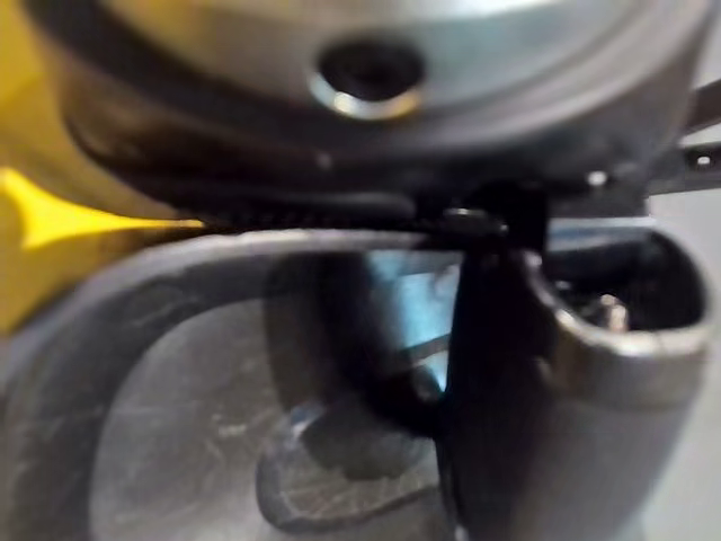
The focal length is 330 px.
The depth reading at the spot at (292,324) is 7 cm.
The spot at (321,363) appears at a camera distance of 8 cm.
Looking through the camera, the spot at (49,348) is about 5 cm away.
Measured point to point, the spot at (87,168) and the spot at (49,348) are 3 cm apart.
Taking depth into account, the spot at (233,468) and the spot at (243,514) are 1 cm apart.
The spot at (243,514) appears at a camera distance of 7 cm.
